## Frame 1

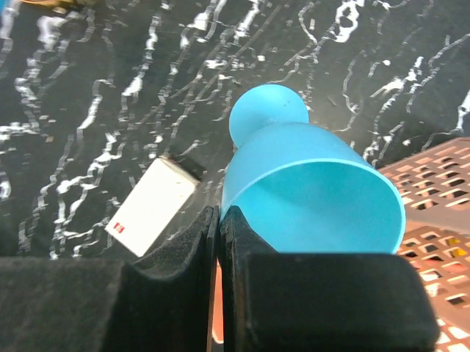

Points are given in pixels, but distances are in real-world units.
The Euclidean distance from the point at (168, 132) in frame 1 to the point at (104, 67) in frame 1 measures 11.0 cm.
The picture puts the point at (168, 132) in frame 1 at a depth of 35.0 cm.
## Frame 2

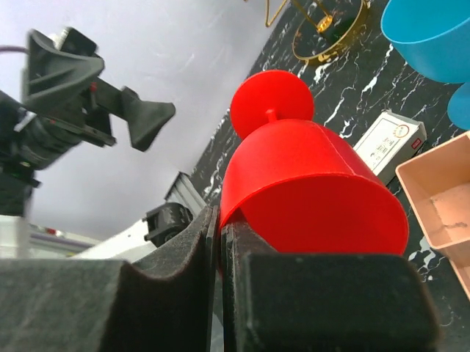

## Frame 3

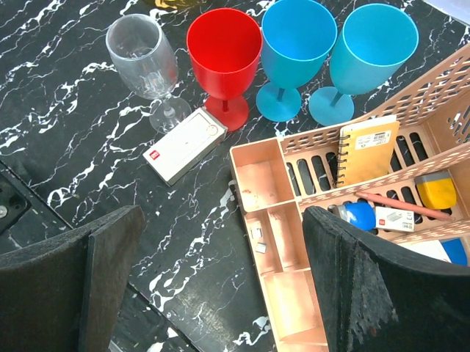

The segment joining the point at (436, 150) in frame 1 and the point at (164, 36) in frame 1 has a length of 32.8 cm.
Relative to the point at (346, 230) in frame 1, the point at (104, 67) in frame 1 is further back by 18.6 cm.
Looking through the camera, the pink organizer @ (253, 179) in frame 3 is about 43.8 cm away.
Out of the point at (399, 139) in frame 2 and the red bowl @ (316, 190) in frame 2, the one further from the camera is the point at (399, 139) in frame 2.
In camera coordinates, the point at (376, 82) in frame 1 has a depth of 31.5 cm.
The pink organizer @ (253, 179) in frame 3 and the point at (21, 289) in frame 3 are 38.1 cm apart.
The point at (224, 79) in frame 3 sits 31.3 cm from the camera.
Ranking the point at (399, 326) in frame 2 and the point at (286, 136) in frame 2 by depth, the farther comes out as the point at (286, 136) in frame 2.
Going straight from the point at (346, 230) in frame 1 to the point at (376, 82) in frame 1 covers 22.5 cm.
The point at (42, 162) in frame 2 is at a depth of 36.7 cm.
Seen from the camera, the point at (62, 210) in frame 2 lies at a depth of 74.1 cm.
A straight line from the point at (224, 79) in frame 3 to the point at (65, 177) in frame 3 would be 30.1 cm long.
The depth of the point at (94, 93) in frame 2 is 34.7 cm.
